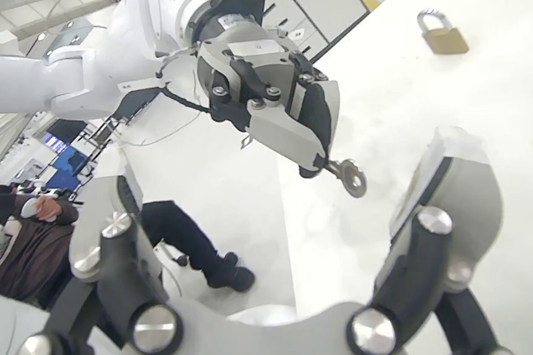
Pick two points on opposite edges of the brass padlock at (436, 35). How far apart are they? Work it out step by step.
Real span ≈ 3.4 cm
Endpoints: (426, 43), (452, 25)
Span in pixels = √((452 - 426)² + (43 - 25)²) = 32 px
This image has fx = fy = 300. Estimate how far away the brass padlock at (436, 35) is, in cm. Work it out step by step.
Distance from the camera = focal length × real span / span in pixels = 300 × 3.4 / 32 = 31.9 cm
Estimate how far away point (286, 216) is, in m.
0.378
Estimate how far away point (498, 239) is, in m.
0.194
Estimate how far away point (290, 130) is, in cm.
17.9
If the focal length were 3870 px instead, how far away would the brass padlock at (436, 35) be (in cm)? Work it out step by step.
Distance from the camera = focal length × real span / span in pixels = 3870 × 3.4 / 32 = 411.2 cm
